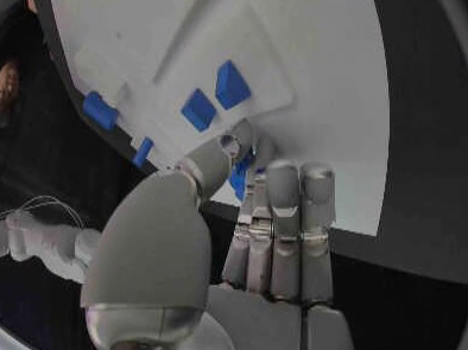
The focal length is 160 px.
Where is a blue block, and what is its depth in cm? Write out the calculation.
Pixel: (233, 90)
Endpoints: (218, 71), (239, 102)
Size in the image = sqrt((239 - 218)**2 + (102 - 71)**2) = 37 px
Real size ~ 1.9 cm
Distance from the camera = focal length * real size / size in the image = 160 * 1.9 / 37 = 8.2 cm
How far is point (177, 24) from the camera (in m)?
0.073
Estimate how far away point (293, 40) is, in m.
0.060
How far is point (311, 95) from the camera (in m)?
0.078
